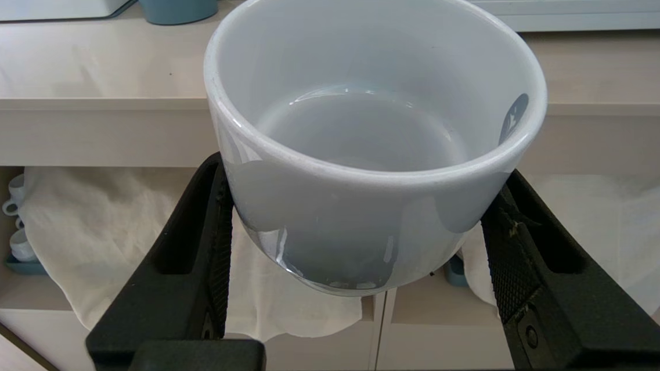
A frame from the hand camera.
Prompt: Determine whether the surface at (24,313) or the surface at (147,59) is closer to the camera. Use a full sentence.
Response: When the surface at (24,313) and the surface at (147,59) are compared by distance to the camera, the closer is the surface at (147,59).

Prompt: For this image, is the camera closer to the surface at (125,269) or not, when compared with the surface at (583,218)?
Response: No.

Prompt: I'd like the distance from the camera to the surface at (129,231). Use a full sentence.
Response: The distance between the camera and the surface at (129,231) comes out to 719 millimeters.

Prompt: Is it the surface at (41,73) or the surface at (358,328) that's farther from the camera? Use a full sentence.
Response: Of the surface at (41,73) and the surface at (358,328), the one with the larger depth is the surface at (358,328).

